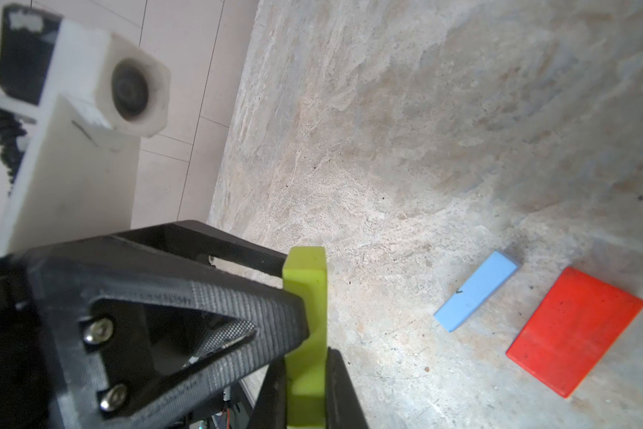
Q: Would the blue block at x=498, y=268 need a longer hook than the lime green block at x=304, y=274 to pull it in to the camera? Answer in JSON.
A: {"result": "yes"}
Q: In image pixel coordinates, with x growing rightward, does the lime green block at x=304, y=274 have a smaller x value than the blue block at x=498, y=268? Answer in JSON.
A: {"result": "yes"}
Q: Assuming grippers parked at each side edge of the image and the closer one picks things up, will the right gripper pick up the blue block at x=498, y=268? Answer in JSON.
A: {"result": "yes"}
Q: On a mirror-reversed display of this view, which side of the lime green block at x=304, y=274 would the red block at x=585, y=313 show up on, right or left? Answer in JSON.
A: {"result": "left"}
